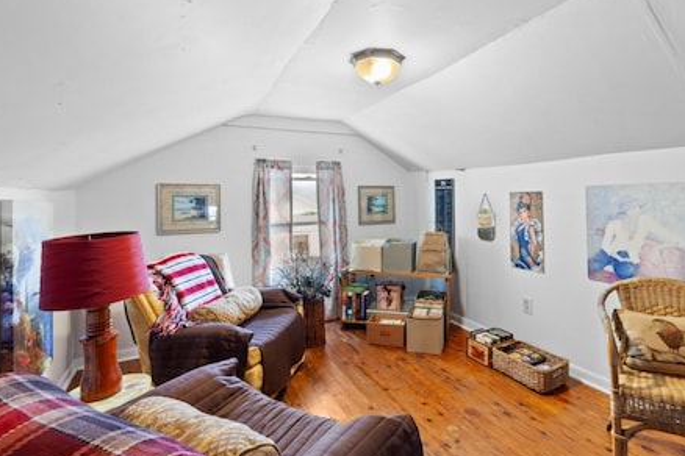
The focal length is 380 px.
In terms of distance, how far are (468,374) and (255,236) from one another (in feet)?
7.29

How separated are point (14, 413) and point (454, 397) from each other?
2.27 m

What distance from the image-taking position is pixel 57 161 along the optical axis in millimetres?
1966

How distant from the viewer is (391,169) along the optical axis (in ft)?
14.1

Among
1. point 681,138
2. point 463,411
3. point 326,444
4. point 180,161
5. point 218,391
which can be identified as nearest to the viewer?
point 326,444

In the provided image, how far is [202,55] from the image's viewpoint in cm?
145

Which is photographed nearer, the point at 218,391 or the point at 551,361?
the point at 218,391

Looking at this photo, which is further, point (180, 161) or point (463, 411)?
point (180, 161)

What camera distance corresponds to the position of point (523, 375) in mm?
2539

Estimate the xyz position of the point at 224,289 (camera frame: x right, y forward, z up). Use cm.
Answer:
(-87, 309, -45)

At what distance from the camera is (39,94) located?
1.12 meters

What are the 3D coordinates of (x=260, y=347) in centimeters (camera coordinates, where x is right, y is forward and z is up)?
(-46, 242, -71)

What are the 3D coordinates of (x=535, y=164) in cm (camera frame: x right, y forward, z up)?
(157, 283, 52)

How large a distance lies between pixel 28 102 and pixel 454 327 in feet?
11.7

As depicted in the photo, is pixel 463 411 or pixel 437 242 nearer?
pixel 463 411

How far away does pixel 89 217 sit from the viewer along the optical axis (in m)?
3.30

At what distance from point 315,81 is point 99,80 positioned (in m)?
1.53

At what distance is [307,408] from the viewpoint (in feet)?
8.25

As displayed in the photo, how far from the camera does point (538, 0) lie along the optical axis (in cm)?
134

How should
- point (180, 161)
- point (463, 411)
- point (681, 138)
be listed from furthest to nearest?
point (180, 161) → point (463, 411) → point (681, 138)

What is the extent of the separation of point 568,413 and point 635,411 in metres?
0.78

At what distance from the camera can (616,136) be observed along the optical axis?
6.67 ft

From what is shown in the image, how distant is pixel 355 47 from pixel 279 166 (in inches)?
80.9
